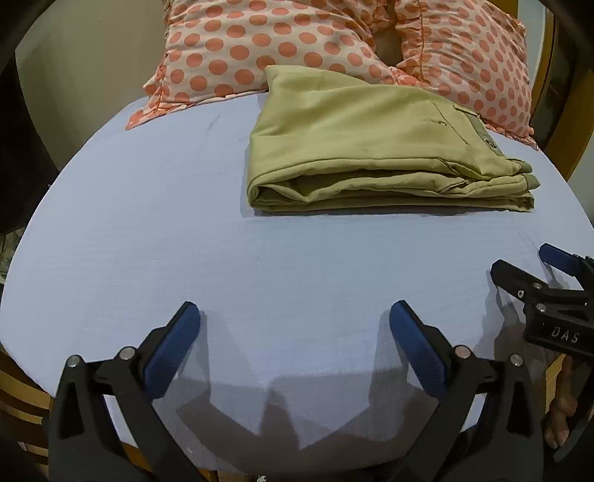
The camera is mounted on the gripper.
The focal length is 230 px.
Prompt: Compute the depth of the spot at pixel (328, 398) in camera coordinates. [millimeters] Number only.
Response: 86

Prompt: What's the distance to the spot at pixel (459, 165) from the camera position, in millimeters? Number only.
Response: 140

Prompt: I'm wondering how far the spot at pixel (459, 165) is from the spot at pixel (433, 239). [millimeters] Number only.
Response: 68

Prompt: need distance the spot at pixel (319, 86) to the spot at pixel (211, 310)
[millimeters] Number only.
Response: 252

Prompt: Pick the nearer of the spot at pixel (433, 239) and the spot at pixel (319, 86).
Response: spot at pixel (433, 239)

Prompt: The spot at pixel (250, 167) vs the spot at pixel (211, 310): is the first one nearer the camera? Yes or no?
Response: No

Prompt: What distance is the spot at pixel (281, 49) from the camera at, in millimeters? Number only.
Response: 251

